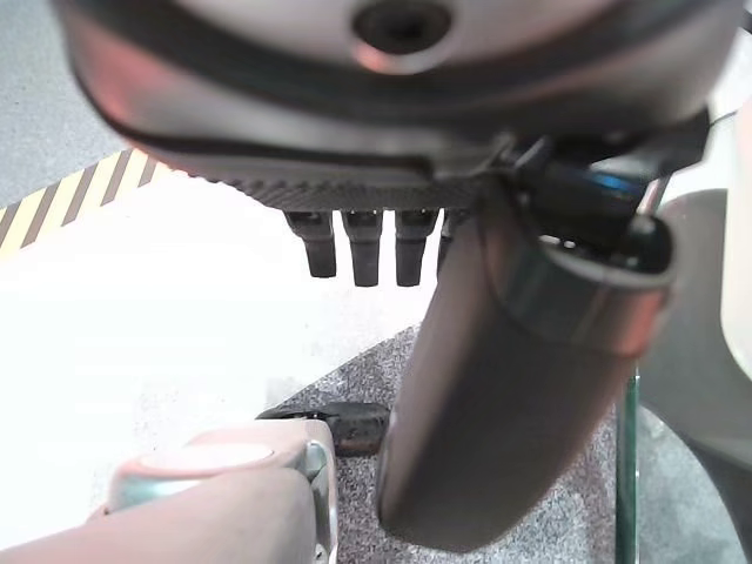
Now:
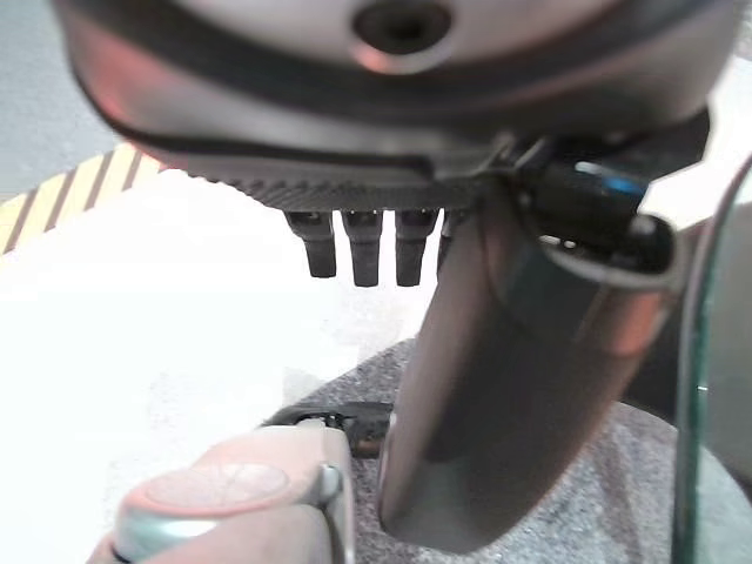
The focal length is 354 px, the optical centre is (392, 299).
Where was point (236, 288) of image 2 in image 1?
[218, 295]
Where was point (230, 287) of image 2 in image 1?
[212, 294]
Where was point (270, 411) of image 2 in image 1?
[253, 413]
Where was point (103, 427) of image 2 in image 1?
[85, 436]
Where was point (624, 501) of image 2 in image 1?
[599, 487]
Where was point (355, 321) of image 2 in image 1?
[336, 324]
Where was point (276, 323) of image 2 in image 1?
[258, 328]
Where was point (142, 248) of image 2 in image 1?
[124, 259]
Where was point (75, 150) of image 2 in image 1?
[56, 166]
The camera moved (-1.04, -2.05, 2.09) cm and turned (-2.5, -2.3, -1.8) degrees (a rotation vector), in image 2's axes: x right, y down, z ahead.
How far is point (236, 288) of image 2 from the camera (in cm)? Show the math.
Same point in image 1: (218, 295)
Lens distortion: small
With the camera's turn undone = (218, 295) rotated by (2.5, 2.3, 1.8) degrees = (235, 275)
Shift in y = 275 - 288 = -13 px
Pixels from centre = 275 - 299 = -24 px
Depth = (focal length * move down - pixels from centre * move ahead) / shift = (354 * (-2.05) - (-24) * 2.09) / (-13) = (-725.7 - (-50.16)) / (-13) = -675.54 / (-13) = 52.0 cm
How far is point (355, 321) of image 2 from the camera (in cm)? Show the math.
Same point in image 1: (336, 324)
Lens distortion: small
With the camera's turn undone = (336, 324) rotated by (2.5, 2.3, 1.8) degrees = (350, 307)
Shift in y = 307 - 321 = -14 px
Pixels from centre = 307 - 299 = 8 px
Depth = (focal length * move down - pixels from centre * move ahead) / shift = (354 * (-2.05) - 8 * 2.09) / (-14) = (-725.7 - 16.72) / (-14) = -742.42 / (-14) = 53.0 cm
